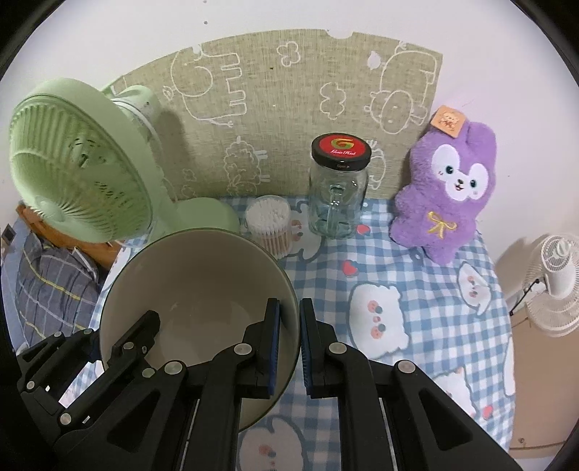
Please tell me the depth of the spot at pixel (x=179, y=102) as seen from the camera. Answer in inches.
~10.0 in
Need the farther of the spot at pixel (x=184, y=166) and the spot at pixel (x=197, y=102) from the camera.
The spot at pixel (x=184, y=166)
If I'm looking through this camera, how far away is the spot at pixel (x=341, y=104) in inches?
~9.8 in
For this image, determine the depth of the spot at pixel (x=470, y=178). Answer in inches.
~8.1 in
